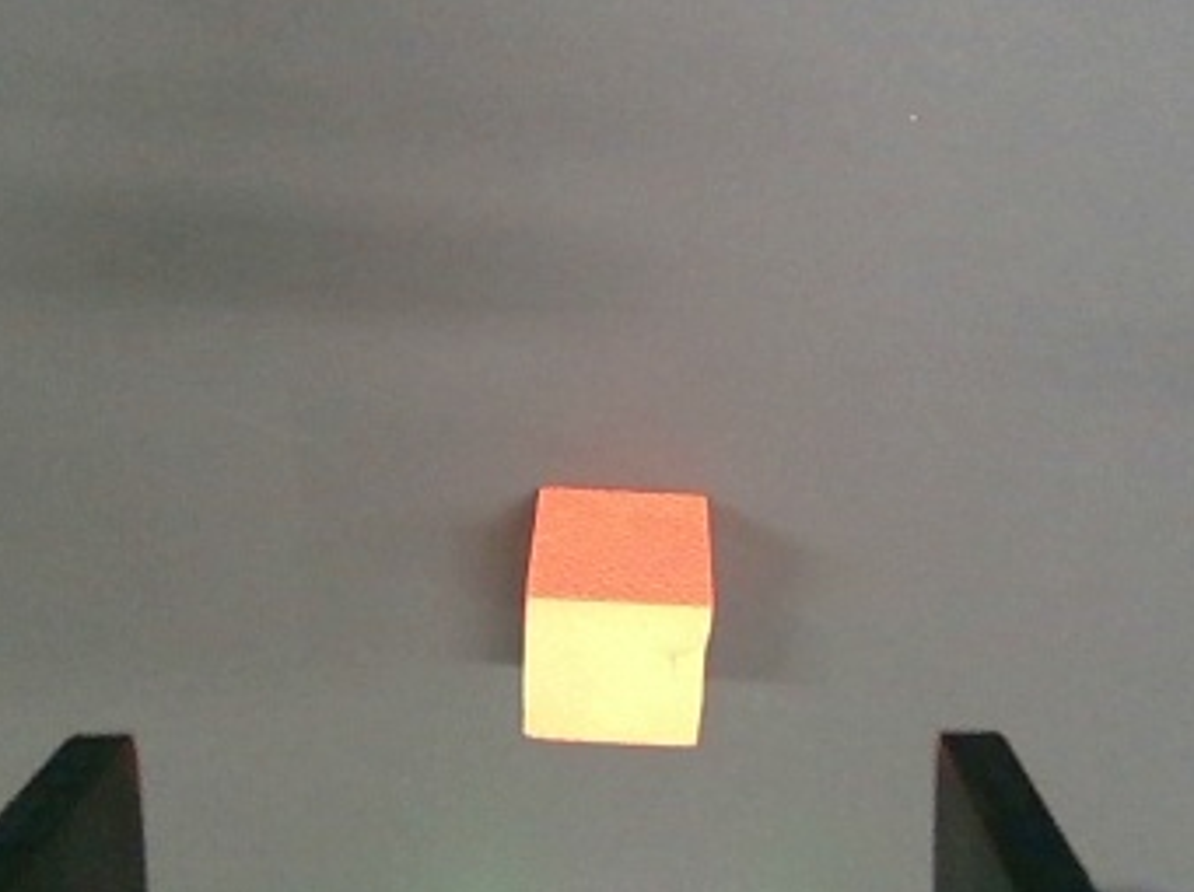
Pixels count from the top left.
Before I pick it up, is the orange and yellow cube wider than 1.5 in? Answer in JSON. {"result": true}
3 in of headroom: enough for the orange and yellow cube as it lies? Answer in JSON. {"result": true}
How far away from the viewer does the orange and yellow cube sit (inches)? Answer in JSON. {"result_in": 17.5}
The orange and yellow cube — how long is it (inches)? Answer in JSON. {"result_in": 3.4}
